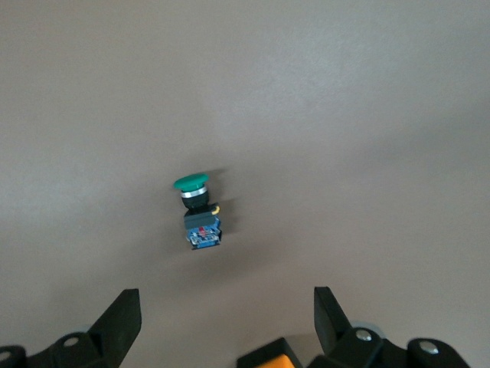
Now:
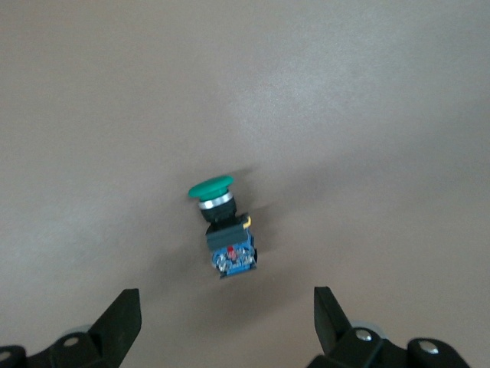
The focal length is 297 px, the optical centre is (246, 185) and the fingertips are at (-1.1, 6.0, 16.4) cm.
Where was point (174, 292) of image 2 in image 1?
[156, 257]
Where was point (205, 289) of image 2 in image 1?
[180, 256]
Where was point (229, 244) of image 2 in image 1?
[201, 225]
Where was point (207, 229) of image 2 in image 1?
[186, 213]
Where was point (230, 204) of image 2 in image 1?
[204, 196]
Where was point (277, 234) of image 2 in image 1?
[239, 220]
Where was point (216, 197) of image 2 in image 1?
[193, 190]
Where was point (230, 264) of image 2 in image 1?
[200, 240]
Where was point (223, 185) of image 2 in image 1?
[200, 182]
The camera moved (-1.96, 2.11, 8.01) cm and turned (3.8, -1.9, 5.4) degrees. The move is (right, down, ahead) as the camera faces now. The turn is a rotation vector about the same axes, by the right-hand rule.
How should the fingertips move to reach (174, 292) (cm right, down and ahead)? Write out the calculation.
Same point in image 1: (156, 257)
Lens distortion: small
With the camera's turn undone = (156, 257) rotated by (-3.8, 1.9, -5.4) degrees = (173, 285)
Parallax in y = 285 - 292 = -7 px, too small to triangulate
Estimated depth: about 27.8 cm
Right of the camera = (x - centre x) * depth / focal length = (174 - 246) * 27.8 / 297 = -6.7 cm
Down from the camera = (y - centre y) * depth / focal length = (292 - 185) * 27.8 / 297 = 10.0 cm
Offset = (right, down, depth) - fingertips = (-6.7, 10.0, 27.8) - (-1.1, 6.0, 16.4) = (-5.6, 4.0, 11.4) cm
Between the fingers? no
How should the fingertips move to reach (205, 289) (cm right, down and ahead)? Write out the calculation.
Same point in image 1: (180, 256)
Lens distortion: small
With the camera's turn undone = (180, 256) rotated by (-3.8, 1.9, -5.4) degrees = (197, 282)
Parallax in x = 197 - 205 = -8 px, too small to triangulate
Estimated depth: about 27.7 cm
Right of the camera = (x - centre x) * depth / focal length = (205 - 246) * 27.7 / 297 = -3.8 cm
Down from the camera = (y - centre y) * depth / focal length = (289 - 185) * 27.7 / 297 = 9.7 cm
Offset = (right, down, depth) - fingertips = (-3.8, 9.7, 27.7) - (-1.1, 6.0, 16.4) = (-2.7, 3.7, 11.3) cm
Between the fingers? no
